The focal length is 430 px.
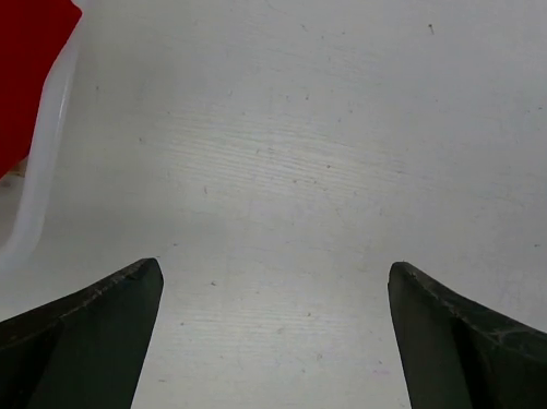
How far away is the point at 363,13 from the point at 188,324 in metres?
0.32

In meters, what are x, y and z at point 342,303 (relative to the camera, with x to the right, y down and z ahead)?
(0.066, 0.095, 0.404)

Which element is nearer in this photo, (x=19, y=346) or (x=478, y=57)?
(x=19, y=346)

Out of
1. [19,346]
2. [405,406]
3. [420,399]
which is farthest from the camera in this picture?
[405,406]

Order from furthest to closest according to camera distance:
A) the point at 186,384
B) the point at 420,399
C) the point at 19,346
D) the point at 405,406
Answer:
the point at 405,406 > the point at 186,384 > the point at 420,399 > the point at 19,346

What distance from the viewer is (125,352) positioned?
120 millimetres

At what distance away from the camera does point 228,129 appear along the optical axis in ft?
1.20

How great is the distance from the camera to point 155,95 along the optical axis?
0.35 m

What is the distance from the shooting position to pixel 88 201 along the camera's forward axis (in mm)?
345

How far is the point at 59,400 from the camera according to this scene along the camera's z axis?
0.09 m

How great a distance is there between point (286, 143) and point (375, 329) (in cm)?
20.1

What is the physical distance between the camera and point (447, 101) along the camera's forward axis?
412 millimetres

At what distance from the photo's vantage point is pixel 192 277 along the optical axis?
0.37 metres

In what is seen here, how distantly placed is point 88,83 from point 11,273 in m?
0.16

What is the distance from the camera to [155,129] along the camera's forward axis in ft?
1.16

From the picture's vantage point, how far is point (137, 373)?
127 millimetres

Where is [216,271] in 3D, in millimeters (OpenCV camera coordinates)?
(-49, 58, 373)

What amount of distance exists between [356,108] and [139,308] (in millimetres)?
308

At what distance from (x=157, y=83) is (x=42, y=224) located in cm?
14.2

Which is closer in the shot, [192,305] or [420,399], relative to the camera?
[420,399]

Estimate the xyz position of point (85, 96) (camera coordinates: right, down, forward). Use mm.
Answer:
(-145, -83, 338)

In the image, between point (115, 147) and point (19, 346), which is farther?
point (115, 147)

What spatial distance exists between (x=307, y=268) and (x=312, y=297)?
2.8 cm
